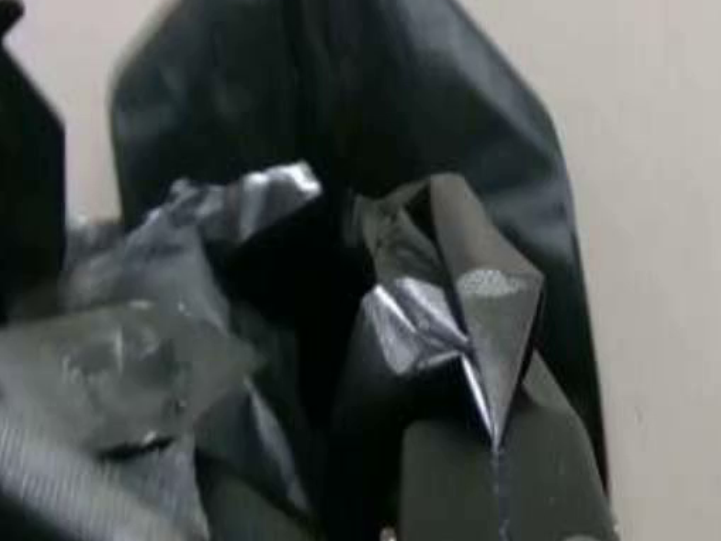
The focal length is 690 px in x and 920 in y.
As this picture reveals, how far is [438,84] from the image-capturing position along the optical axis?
441mm

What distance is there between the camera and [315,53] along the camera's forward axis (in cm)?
46.3

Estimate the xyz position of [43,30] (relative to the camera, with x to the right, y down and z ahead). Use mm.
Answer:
(-243, -137, 566)

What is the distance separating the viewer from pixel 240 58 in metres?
0.475

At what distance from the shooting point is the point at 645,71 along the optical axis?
1.533ft

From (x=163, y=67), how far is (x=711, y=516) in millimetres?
459

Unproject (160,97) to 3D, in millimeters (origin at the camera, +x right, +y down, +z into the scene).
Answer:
(-131, -85, 480)

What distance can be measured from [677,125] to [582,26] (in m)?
0.084

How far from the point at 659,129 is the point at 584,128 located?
52 millimetres

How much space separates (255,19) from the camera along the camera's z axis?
0.476 metres

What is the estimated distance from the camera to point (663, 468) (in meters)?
0.487

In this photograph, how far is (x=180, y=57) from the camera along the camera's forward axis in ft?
1.580

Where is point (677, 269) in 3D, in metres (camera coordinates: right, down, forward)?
(0.227, 0.000, 0.473)

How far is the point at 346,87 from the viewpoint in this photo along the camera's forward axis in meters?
0.456

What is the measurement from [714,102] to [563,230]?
0.471 ft

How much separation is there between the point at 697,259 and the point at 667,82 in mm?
96

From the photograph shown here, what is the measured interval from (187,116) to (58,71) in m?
0.153

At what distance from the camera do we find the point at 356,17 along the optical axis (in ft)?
1.496
